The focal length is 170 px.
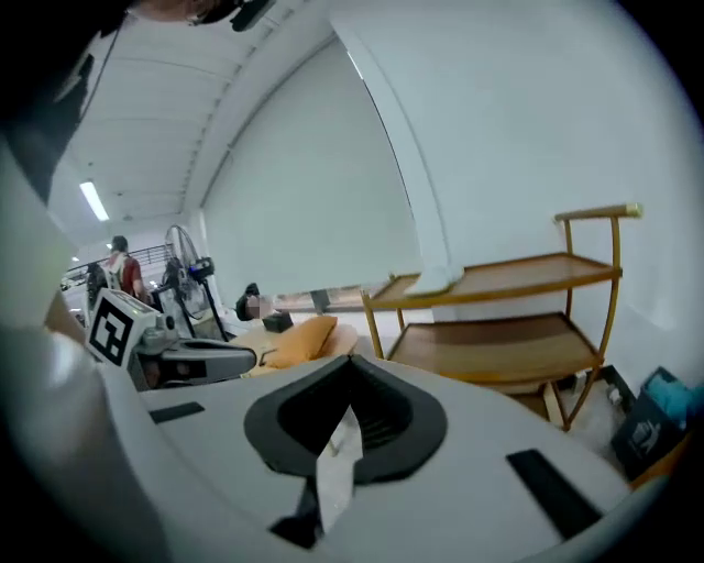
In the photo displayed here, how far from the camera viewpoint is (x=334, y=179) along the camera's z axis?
0.931 meters

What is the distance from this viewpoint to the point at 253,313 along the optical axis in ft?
5.498

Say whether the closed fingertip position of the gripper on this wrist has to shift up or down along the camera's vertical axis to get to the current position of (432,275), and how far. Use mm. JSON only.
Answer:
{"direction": "up", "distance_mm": 57}

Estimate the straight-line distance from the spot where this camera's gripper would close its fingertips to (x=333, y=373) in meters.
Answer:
0.023

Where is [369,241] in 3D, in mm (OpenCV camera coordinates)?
(92, -202, 931)

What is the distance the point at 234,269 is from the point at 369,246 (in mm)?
2028

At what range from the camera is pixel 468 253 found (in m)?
0.548

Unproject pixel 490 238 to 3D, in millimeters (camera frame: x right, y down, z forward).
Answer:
(493, -139, 493)

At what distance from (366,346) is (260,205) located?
59.17 inches

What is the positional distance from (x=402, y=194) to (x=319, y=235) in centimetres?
59.1

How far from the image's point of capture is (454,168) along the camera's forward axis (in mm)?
487

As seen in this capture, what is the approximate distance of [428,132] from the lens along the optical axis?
0.486 m

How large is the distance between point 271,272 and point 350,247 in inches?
37.10

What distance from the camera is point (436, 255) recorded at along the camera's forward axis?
0.602m

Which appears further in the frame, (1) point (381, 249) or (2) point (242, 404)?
(1) point (381, 249)

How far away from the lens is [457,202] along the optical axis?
521 millimetres

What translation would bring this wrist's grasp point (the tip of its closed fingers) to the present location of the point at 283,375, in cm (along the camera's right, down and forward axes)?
(-2.9, -0.2, -3.1)

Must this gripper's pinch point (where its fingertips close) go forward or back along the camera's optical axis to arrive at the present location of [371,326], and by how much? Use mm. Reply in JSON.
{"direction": "forward", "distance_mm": 379}

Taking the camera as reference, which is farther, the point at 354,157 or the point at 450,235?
the point at 354,157

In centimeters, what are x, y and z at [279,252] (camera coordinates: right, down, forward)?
(-63.2, -21.2, 136.7)

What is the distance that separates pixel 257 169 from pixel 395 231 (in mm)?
1425

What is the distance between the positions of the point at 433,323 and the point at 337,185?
3.003 feet

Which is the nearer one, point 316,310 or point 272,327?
point 272,327

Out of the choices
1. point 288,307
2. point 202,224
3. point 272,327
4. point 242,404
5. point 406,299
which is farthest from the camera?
point 202,224

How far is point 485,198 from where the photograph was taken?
1.525ft

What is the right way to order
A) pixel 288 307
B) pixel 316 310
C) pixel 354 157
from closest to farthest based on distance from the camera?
pixel 354 157 < pixel 316 310 < pixel 288 307

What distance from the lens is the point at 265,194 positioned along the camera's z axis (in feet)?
4.246
